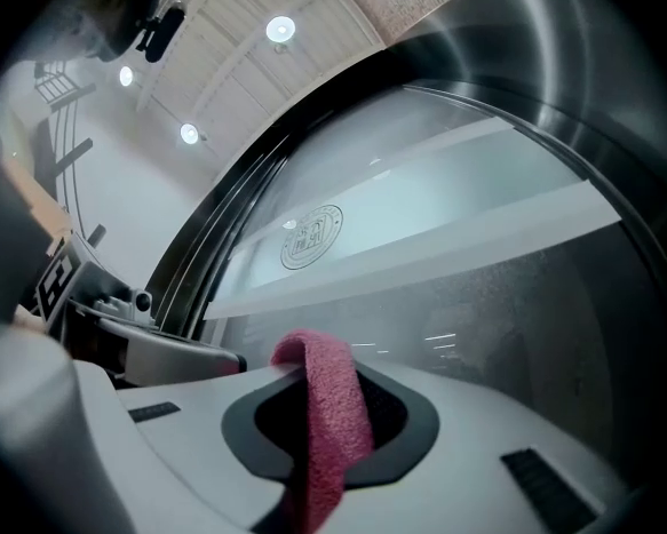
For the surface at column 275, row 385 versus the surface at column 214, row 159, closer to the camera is the surface at column 275, row 385.
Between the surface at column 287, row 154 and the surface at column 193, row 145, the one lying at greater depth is the surface at column 193, row 145.
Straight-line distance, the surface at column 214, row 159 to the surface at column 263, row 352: 596.8 cm.
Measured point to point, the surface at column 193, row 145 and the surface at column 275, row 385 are 629.3 cm apart.
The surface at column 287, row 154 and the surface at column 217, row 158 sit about 500.0 cm from each other.
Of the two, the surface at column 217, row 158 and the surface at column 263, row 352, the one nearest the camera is the surface at column 263, row 352.
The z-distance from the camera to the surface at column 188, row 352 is 8.3 cm.
